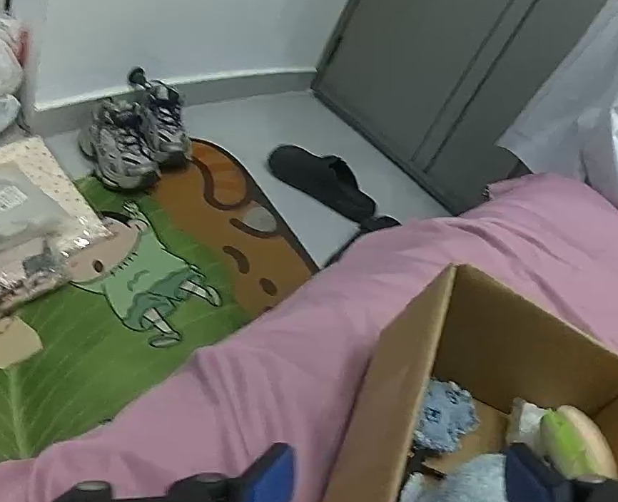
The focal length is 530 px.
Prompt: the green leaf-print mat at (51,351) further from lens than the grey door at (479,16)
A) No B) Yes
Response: A)

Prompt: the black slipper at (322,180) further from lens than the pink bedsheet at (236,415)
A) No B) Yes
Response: B)

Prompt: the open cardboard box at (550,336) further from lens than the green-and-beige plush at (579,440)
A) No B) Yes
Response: B)

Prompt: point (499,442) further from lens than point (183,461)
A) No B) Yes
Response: B)

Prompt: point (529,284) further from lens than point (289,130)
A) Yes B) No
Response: B)

